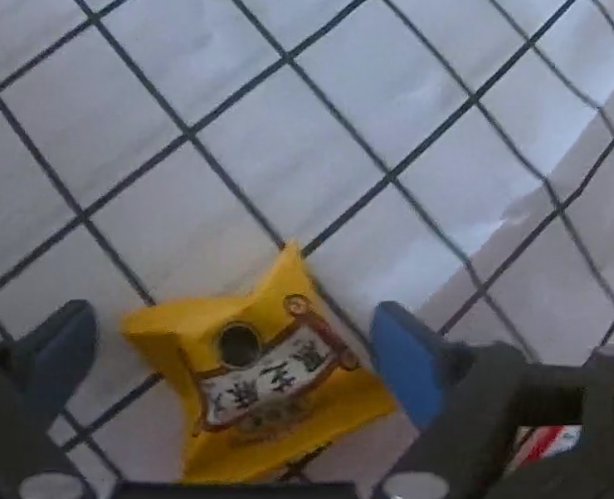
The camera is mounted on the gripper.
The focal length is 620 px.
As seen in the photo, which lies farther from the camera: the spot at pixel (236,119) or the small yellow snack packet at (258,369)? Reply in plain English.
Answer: That's the spot at pixel (236,119).
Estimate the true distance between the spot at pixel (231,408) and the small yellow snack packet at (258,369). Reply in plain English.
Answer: Close to 0.012 meters.
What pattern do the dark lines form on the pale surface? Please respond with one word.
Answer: Grid
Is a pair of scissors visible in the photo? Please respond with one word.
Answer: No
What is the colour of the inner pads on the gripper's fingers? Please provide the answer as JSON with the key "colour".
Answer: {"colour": "blue"}
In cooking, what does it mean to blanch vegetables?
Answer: Boiling briefly, then cooling quickly
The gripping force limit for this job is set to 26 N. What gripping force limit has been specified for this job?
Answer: The gripping force limit is 26 N.
